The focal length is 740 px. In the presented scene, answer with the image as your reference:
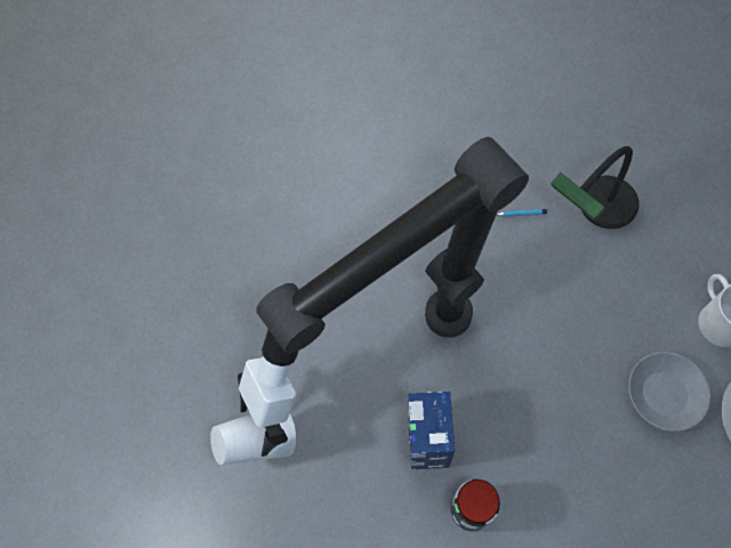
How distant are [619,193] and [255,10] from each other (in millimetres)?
905

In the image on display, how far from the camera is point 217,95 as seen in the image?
1.603 meters

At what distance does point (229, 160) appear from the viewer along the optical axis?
1.537 metres

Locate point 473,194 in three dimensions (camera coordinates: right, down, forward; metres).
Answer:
(0.138, -0.101, 0.938)

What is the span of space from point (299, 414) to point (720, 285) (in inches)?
32.45

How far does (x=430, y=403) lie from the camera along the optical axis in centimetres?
115.2

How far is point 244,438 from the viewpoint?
1.142 meters

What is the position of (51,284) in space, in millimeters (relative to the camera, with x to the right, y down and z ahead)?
(-597, 21, 1444)

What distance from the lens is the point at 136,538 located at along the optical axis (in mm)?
1252

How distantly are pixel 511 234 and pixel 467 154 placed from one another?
20.96 inches

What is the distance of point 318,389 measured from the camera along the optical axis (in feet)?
4.383

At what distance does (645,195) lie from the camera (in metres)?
1.459

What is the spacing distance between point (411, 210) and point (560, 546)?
2.107 feet

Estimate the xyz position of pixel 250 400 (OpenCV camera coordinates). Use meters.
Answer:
(-0.170, 0.187, 1.106)

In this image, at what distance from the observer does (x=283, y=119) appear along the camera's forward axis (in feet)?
5.155

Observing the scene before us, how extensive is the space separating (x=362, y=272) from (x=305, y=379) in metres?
0.428

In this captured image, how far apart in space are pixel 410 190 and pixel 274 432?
1.980 ft

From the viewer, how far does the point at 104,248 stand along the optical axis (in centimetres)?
147.0
